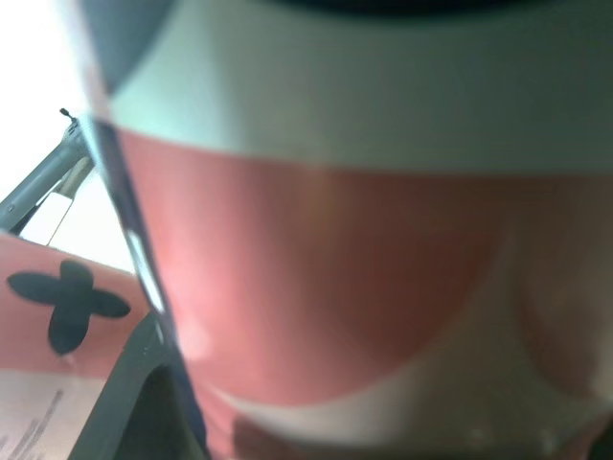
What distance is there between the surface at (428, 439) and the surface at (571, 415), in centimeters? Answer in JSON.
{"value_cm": 2.8}
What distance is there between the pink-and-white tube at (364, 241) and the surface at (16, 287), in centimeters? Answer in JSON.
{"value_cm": 11.3}
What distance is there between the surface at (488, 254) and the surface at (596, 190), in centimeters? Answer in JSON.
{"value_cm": 1.8}
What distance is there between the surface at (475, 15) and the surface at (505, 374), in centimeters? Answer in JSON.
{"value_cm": 5.4}
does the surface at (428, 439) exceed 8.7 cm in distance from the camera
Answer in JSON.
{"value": false}
